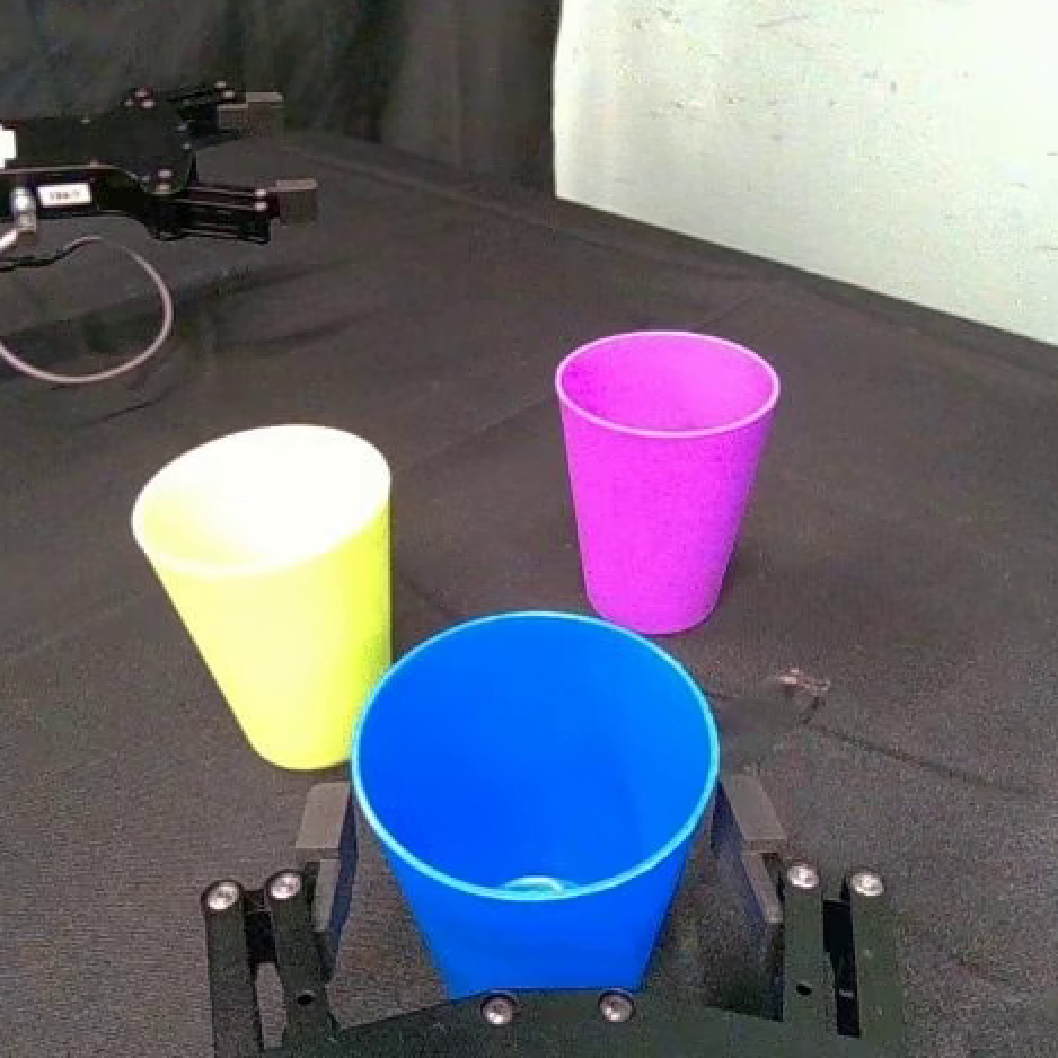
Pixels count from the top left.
For the log: distance between the yellow-green cup located at column 271, row 589 and the purple cup located at column 666, row 474, in metres? Roughly is fine. 0.11m.
Can you estimate how wide the purple cup located at column 666, row 474 actually is, in metres? Roughly is fine. 0.05m.
Is it the blue cup located at column 535, row 729 or the purple cup located at column 666, row 474 that's closer to the camera? The blue cup.
i wonder if the yellow-green cup located at column 271, row 589 is wider than 0.02m Yes.
